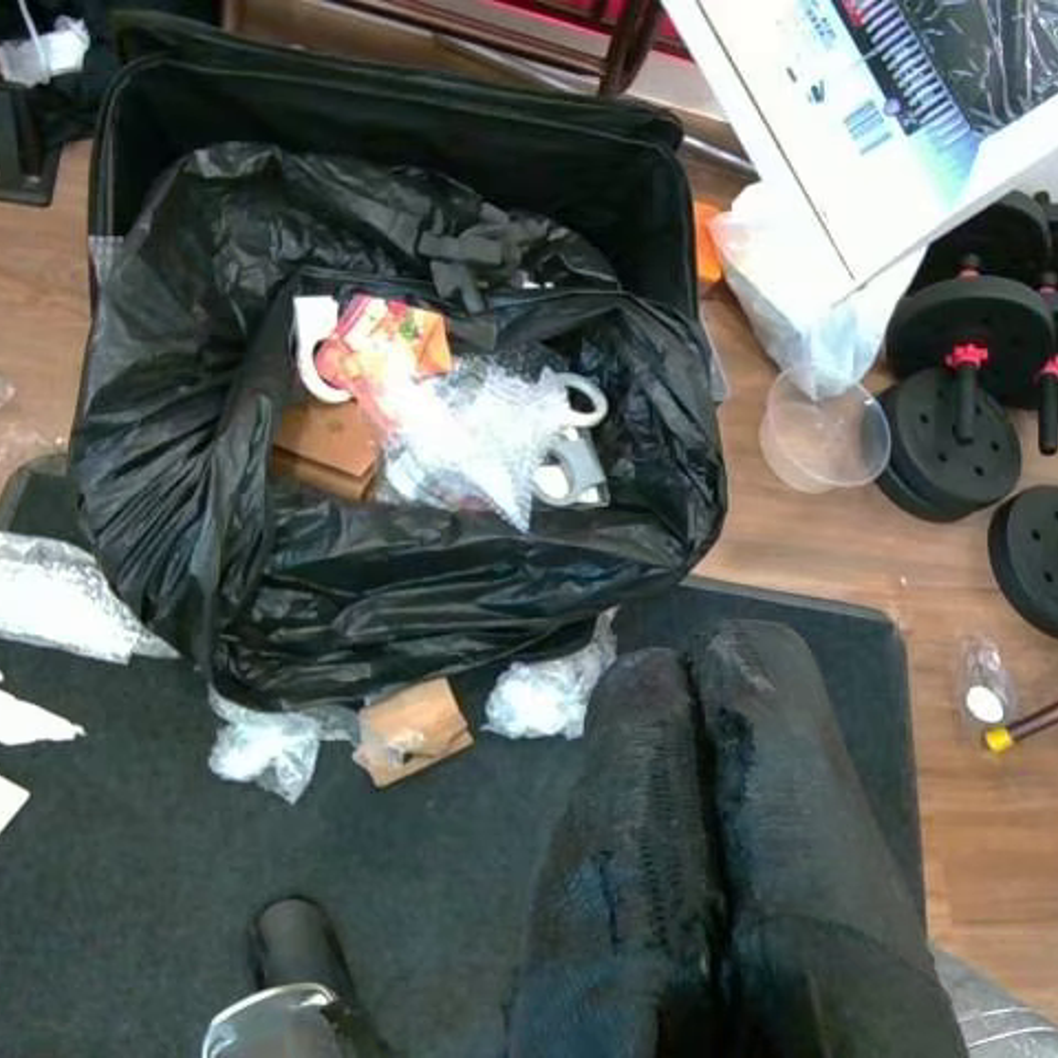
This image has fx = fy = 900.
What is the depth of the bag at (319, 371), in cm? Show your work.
True span ≈ 48.1 cm
Endpoints: (87, 354), (709, 400)
Span in the image = √((709 - 87)² + (400 - 354)²) = 624 px
Distance from the camera = focal length × true span / span in the image = 900 × 48.1 / 624 = 69.4 cm
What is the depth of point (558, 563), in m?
0.778
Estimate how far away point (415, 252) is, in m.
0.787
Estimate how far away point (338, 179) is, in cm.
75.3
